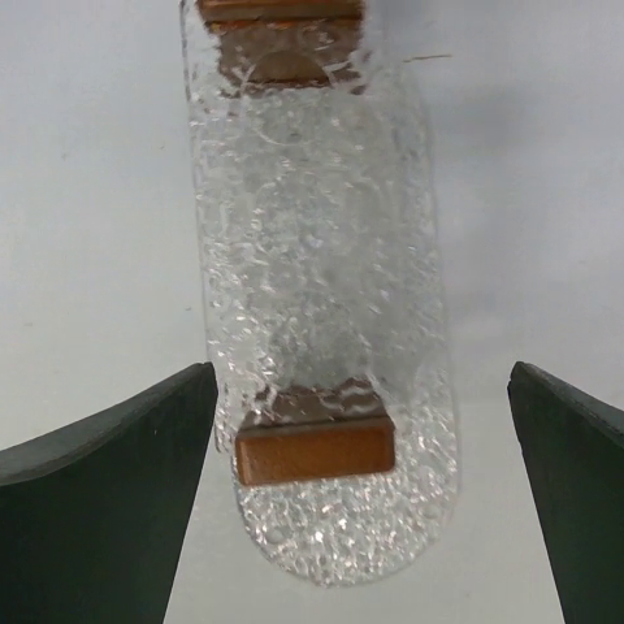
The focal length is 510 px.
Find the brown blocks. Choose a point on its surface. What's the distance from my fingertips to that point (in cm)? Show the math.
Where the fingertips would meet: pixel (361, 372), depth ~ 14.9 cm
Brown blocks: pixel (315, 450), depth ~ 18.3 cm
Ahead = object depth - fingertip depth = 18.3 - 14.9 = 3.4 cm
Right of the fingertips ~ -1.7 cm
Down from the fingertips ~ 3.2 cm
Total distance = sqrt(ahead**2 + right**2 + down**2) = sqrt(3.4**2 + (-1.7)**2 + 3.2**2) = 5.0 cm
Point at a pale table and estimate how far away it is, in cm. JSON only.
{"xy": [596, 195], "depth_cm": 27.4}
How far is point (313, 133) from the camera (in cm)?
26.0
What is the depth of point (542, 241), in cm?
27.3
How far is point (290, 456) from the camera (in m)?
0.18
